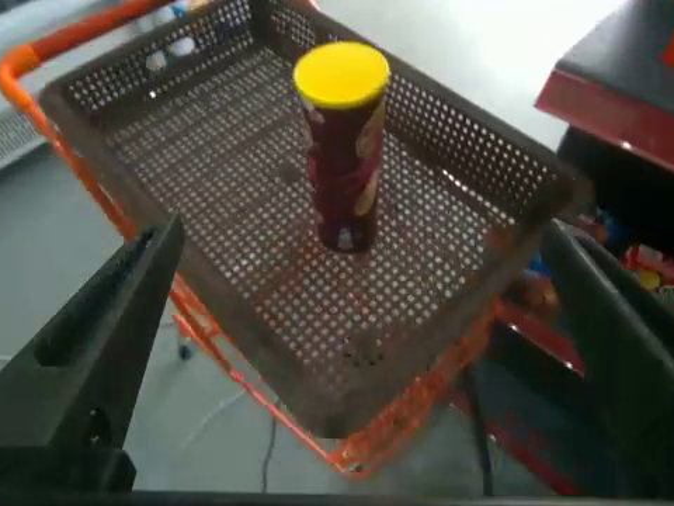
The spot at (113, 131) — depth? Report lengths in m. 0.587 meters
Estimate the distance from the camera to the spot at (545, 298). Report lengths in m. 0.705 meters
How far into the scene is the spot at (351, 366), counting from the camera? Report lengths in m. 0.426 meters
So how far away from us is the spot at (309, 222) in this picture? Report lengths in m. 0.510 meters
